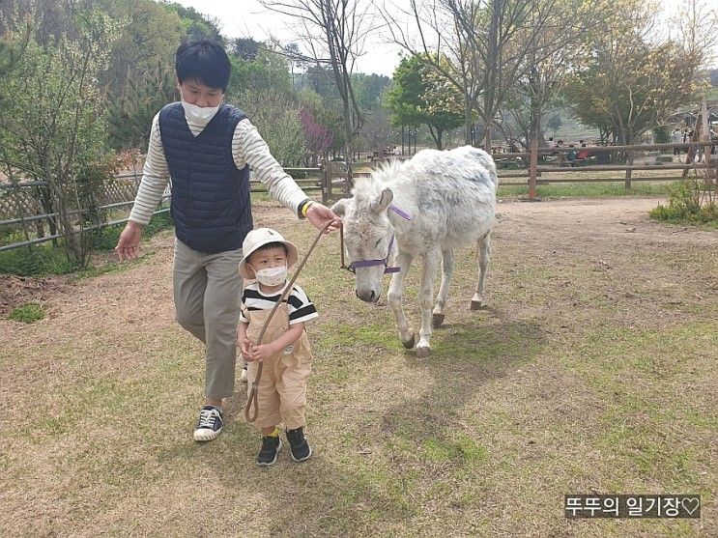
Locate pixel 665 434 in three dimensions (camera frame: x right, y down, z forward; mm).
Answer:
(1657, 894, 2734)

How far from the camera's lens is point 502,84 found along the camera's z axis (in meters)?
10.3

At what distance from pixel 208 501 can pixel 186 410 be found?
3.28ft

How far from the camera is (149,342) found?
14.9ft

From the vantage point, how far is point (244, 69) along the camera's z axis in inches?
1725

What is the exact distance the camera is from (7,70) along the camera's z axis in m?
6.09

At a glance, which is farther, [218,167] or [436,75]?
[436,75]

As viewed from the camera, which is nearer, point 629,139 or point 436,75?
point 436,75

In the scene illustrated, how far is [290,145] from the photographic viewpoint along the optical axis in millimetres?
25016

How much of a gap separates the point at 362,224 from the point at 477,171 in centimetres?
217

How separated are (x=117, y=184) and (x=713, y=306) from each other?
412 inches

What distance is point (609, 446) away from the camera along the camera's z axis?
2.65 meters

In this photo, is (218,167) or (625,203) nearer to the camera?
(218,167)

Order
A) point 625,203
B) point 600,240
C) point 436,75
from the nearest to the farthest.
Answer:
point 600,240 < point 625,203 < point 436,75

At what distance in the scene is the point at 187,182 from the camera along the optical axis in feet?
9.10

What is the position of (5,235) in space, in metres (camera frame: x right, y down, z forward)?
(-5.59, -0.53, 7.99)

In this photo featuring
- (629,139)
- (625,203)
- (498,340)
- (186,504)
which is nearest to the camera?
(186,504)

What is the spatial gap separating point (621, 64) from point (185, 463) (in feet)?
84.9

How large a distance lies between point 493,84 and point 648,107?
19866 millimetres

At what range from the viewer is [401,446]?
2758mm

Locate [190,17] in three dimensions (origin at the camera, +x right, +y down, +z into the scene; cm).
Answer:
(-1854, -2771, 5575)

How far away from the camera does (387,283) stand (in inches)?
233

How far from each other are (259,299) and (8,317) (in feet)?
14.0
